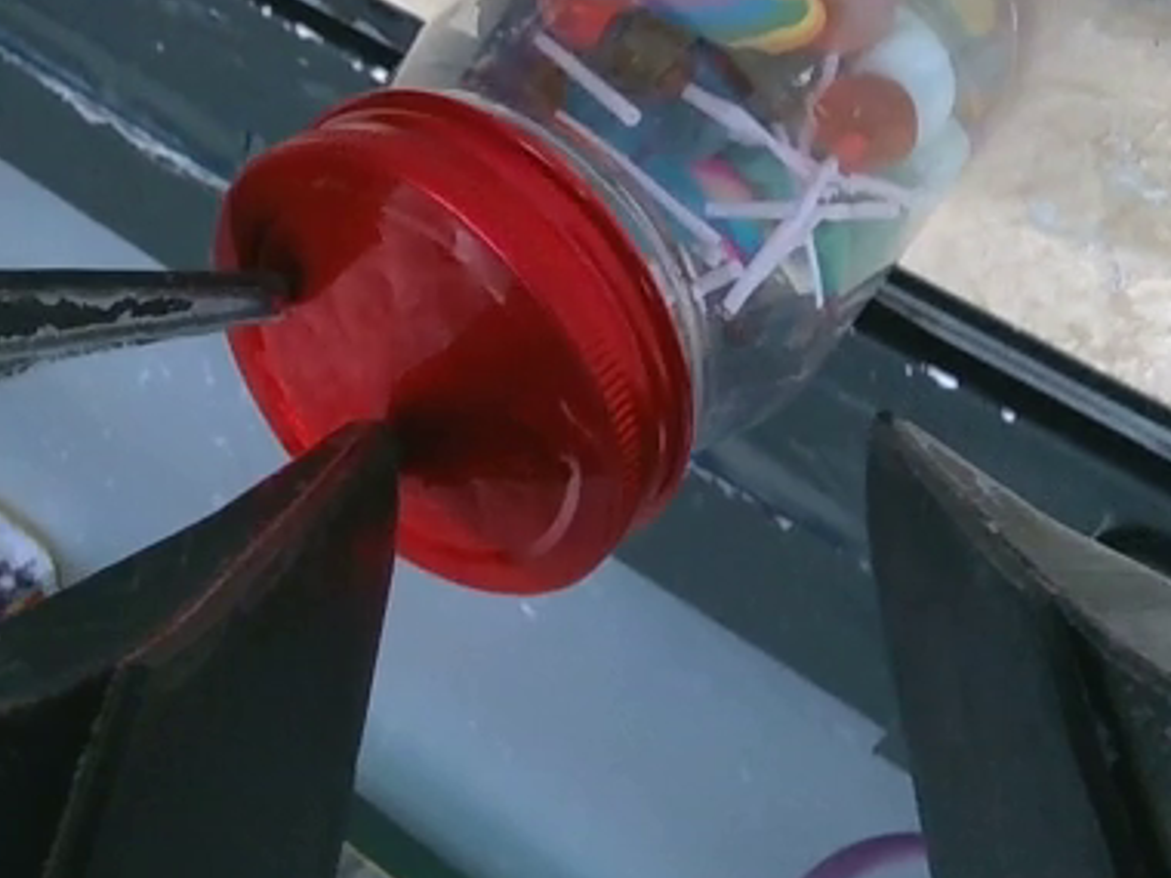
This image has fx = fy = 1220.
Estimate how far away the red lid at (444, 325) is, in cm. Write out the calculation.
Actual size ≈ 5.7 cm
Edge pixels: (283, 143), (626, 531)
Apparent size = √((626 − 283)² + (531 − 143)²) = 518 px
Depth = focal length × actual size ÷ apparent size = 1220 × 5.7 ÷ 518 = 13.4 cm
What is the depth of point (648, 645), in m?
0.360
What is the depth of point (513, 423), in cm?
13.2
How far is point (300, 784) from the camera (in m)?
0.097
